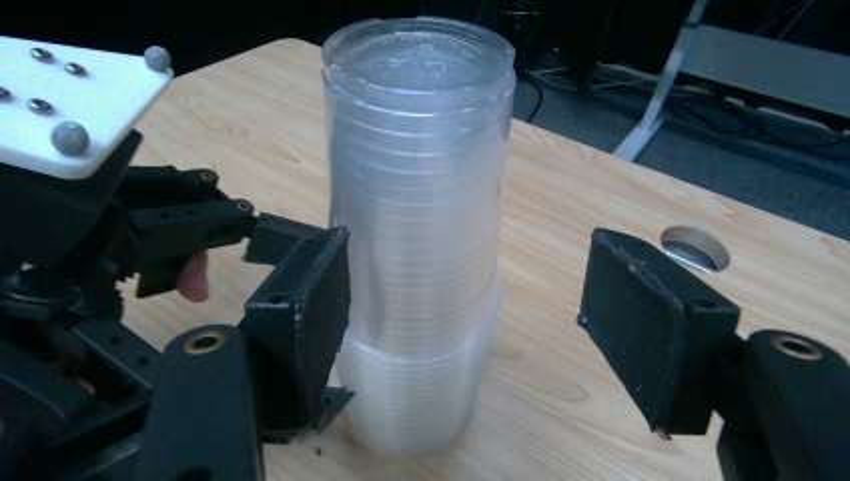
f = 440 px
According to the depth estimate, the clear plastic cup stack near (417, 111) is 4.0 inches from the camera.
